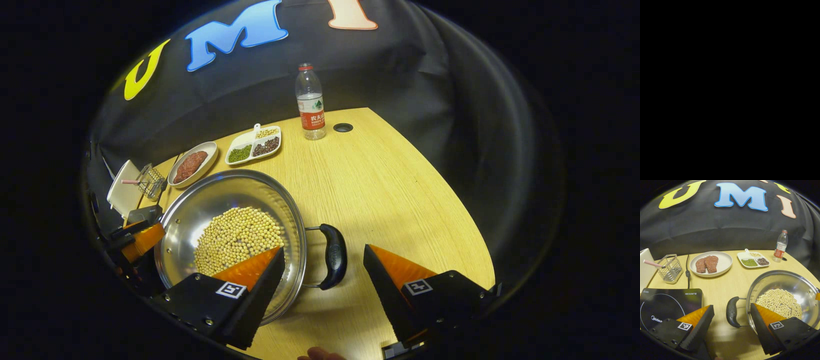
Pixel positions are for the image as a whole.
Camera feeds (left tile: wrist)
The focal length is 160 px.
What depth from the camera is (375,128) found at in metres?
0.41

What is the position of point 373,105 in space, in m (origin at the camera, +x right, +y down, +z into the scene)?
(0.198, -0.333, 0.502)

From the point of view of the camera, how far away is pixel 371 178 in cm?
28.6

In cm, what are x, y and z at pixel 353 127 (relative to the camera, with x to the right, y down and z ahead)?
(9.2, -18.4, 42.4)

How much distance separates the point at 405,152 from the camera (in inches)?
12.89

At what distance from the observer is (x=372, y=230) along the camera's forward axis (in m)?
0.21

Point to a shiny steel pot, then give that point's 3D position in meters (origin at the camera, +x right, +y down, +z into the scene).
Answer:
(210,205), at (-0.194, 0.042, 0.230)

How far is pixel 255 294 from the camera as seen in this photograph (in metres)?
0.07

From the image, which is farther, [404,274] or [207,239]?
[207,239]

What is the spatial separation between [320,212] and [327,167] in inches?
4.60

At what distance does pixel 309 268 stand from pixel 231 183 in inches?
7.42

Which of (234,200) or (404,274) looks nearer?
(404,274)

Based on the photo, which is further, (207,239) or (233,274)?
(207,239)

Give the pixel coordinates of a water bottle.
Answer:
(311,102)

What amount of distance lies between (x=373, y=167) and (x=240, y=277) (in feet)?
0.98

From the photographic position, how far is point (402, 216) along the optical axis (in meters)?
0.22

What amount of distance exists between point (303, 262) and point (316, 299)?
82 millimetres

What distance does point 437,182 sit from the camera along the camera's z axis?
25.8 centimetres

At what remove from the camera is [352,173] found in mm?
300
